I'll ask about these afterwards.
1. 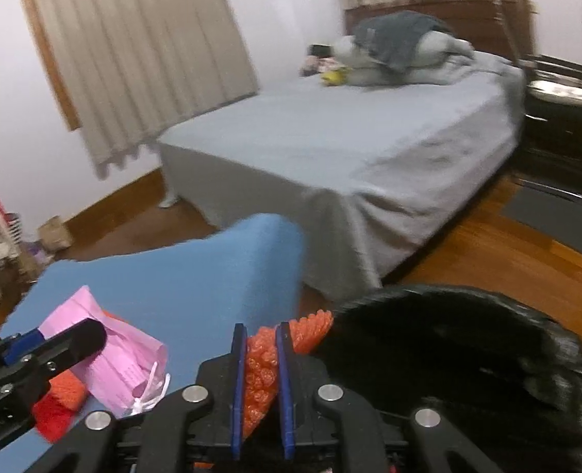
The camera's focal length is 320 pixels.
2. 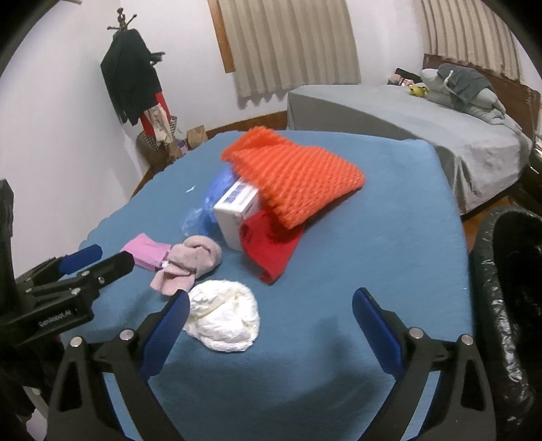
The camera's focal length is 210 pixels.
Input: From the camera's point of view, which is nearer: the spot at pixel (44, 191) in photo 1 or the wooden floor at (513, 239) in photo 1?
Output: The wooden floor at (513, 239) in photo 1.
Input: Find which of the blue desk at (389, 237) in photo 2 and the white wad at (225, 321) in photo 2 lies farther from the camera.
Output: The blue desk.
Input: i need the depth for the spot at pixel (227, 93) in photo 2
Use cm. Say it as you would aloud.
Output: One hundred ninety-six centimetres.
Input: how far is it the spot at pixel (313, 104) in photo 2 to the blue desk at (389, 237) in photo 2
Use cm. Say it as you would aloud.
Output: One hundred forty-nine centimetres.
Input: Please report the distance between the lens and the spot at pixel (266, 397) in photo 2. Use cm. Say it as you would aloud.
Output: Eleven centimetres.
